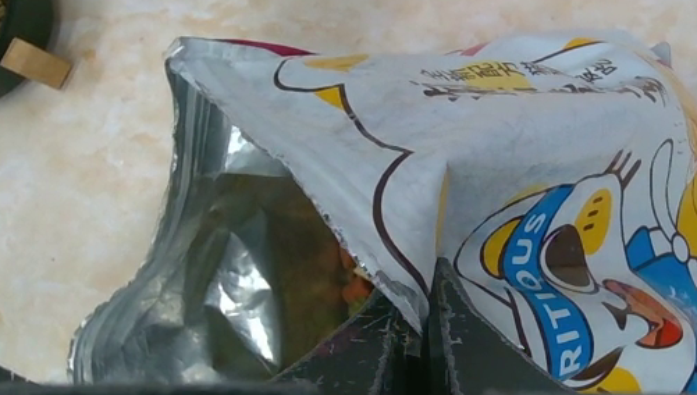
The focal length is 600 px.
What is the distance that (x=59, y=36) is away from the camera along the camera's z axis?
47.3cm

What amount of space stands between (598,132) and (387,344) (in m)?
0.13

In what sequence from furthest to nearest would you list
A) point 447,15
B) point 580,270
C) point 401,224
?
point 447,15 → point 580,270 → point 401,224

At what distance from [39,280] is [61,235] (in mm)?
34

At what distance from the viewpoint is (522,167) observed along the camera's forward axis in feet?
0.55

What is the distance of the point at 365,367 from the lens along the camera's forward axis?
0.08 metres

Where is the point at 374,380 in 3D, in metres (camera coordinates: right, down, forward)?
(0.004, 0.023, 0.075)

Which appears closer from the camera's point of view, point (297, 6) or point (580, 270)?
point (580, 270)

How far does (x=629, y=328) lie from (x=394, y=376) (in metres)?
0.13

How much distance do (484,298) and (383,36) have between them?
0.996ft

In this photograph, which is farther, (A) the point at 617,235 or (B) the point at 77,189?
(B) the point at 77,189

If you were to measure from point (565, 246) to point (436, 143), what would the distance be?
0.218 feet

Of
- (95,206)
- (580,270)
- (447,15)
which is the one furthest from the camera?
(95,206)

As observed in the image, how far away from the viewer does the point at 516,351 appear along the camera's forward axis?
0.09 m

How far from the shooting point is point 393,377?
0.253 feet

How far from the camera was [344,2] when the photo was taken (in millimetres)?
436

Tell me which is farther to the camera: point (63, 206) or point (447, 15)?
point (63, 206)

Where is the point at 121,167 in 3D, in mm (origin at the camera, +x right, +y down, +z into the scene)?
(-157, -21, 451)

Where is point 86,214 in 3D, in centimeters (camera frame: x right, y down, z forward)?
(-18.0, 1.2, 45.1)

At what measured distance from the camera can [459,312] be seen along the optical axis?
0.10 m

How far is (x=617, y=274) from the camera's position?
7.73 inches

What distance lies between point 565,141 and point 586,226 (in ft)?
0.10

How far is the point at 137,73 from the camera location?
0.46m
